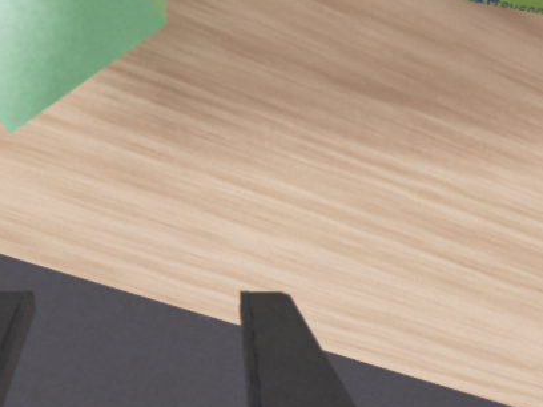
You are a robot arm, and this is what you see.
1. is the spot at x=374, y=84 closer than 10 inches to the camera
yes
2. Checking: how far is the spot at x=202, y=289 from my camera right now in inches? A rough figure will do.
7 inches
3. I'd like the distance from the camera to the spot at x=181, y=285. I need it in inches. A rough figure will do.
7 inches
